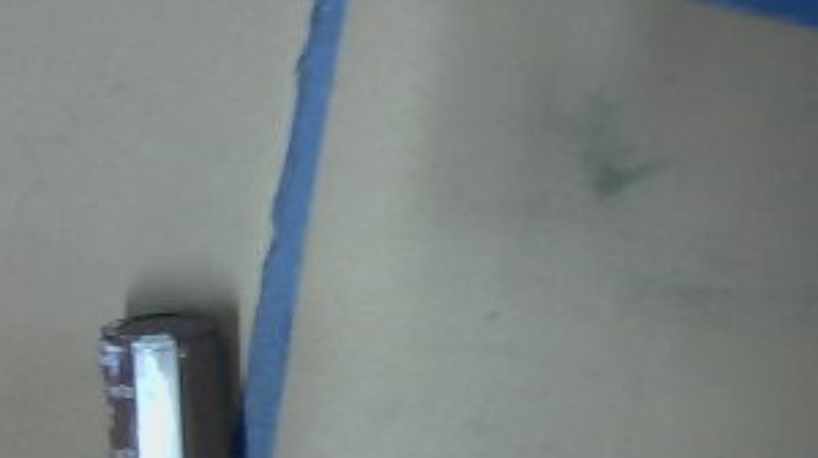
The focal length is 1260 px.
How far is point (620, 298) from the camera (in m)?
0.340
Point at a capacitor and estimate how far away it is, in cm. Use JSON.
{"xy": [164, 363], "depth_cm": 32.2}
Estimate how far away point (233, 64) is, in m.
0.329
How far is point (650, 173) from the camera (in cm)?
33.3
